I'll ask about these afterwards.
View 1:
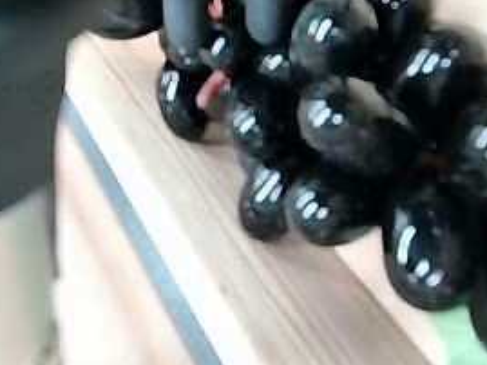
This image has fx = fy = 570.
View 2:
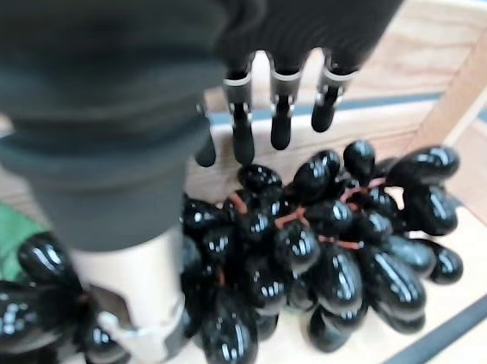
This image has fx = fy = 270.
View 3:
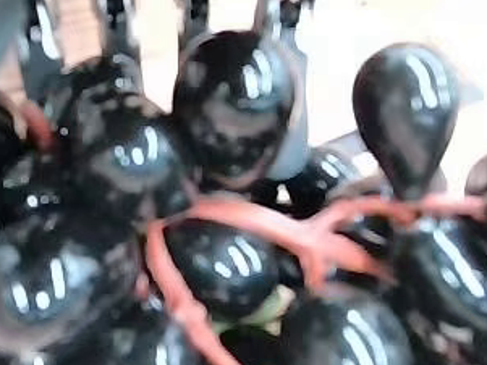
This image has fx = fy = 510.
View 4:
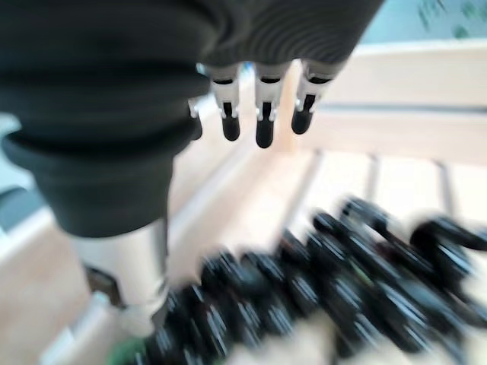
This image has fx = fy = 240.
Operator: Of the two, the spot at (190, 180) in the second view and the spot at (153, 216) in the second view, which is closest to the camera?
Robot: The spot at (153, 216) in the second view.
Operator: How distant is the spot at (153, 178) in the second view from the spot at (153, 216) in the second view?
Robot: 1.1 cm.
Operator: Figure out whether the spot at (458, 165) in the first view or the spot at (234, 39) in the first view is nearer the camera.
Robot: The spot at (458, 165) in the first view.
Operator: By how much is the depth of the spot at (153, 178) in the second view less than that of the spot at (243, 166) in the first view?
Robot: 9.9 cm.
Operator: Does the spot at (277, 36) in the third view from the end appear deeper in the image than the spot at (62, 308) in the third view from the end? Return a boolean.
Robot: False
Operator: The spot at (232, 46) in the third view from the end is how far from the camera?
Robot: 7.2 cm.
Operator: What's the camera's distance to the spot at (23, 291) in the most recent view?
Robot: 13.2 cm.
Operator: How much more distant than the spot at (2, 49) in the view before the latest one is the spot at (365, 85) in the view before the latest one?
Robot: 4.7 cm.
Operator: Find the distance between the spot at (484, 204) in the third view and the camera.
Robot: 9.9 cm.
